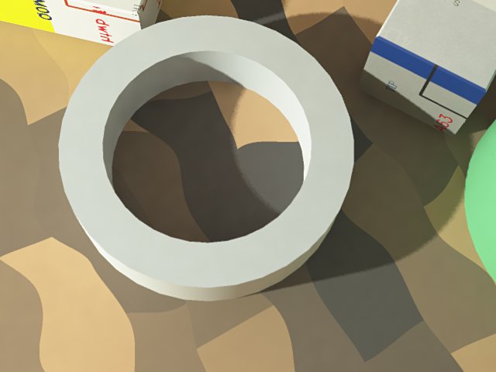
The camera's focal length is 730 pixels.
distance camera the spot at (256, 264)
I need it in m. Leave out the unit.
0.250
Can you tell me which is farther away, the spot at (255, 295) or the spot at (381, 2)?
spot at (381, 2)
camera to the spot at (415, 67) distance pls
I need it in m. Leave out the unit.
0.267
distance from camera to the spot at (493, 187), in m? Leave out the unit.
0.256
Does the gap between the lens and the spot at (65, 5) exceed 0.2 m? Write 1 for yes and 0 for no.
1
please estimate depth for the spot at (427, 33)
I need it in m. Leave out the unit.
0.265
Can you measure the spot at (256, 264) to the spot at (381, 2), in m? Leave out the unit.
0.137
